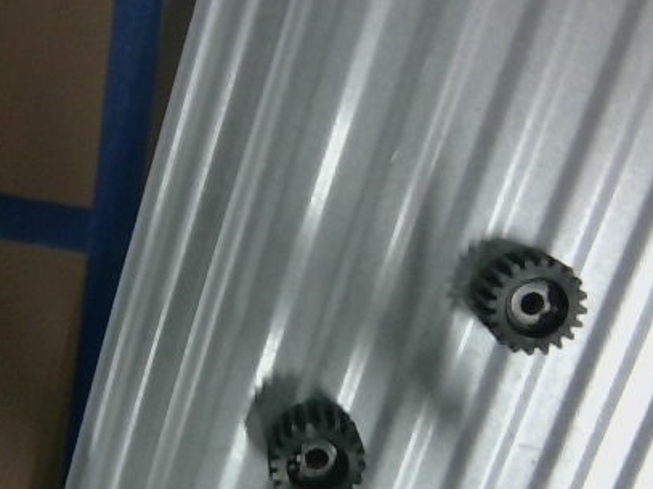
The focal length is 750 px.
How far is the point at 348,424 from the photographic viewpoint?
0.529ft

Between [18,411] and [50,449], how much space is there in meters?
0.012

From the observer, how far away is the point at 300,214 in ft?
0.530

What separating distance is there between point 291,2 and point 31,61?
5.5 centimetres

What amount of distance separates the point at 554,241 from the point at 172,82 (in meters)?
0.089

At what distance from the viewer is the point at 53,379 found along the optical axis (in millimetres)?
166

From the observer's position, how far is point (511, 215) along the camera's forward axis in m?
0.165

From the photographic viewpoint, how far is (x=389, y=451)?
0.172 meters

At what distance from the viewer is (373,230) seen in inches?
6.42

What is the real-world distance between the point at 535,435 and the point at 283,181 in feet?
0.272

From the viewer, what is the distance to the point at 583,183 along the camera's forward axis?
16.5 cm

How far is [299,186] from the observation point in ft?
0.527

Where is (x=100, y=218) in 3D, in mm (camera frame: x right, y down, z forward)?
(-49, -6, 161)

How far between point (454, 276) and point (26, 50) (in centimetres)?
10.3

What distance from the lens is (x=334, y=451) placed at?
161 millimetres

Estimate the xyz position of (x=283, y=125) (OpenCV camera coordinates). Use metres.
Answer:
(-0.009, -0.025, 0.158)

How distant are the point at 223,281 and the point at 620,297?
8.9 centimetres

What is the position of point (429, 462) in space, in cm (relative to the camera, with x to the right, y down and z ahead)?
(2.4, 5.1, 17.3)
